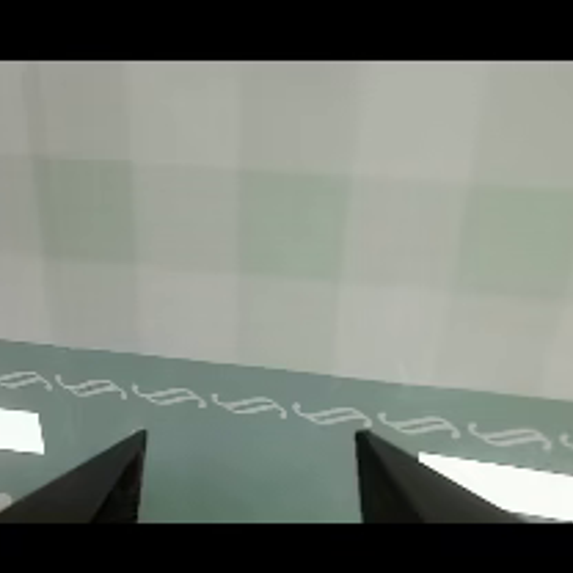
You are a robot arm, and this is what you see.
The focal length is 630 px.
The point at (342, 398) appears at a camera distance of 26.0 centimetres.
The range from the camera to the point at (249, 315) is 25.0 centimetres.
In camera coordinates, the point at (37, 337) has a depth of 26.3 centimetres.
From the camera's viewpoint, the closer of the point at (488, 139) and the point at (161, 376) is the point at (488, 139).
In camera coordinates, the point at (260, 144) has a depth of 22.4 centimetres.
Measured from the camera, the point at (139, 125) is 22.5 centimetres away.
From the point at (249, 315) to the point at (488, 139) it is 10.6 centimetres.
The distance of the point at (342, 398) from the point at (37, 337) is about 13.2 centimetres.
